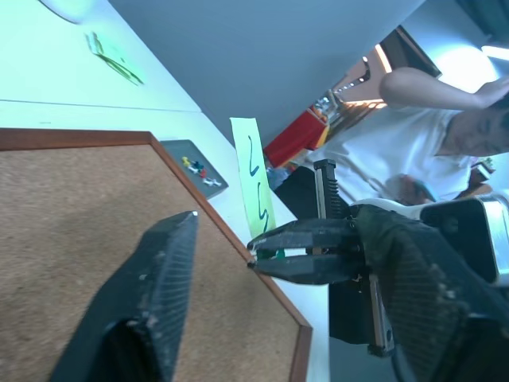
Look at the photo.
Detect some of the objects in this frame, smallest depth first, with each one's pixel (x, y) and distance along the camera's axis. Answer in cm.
cork board: [69, 218]; 20.0 cm
gray tray: [176, 149]; 43.0 cm

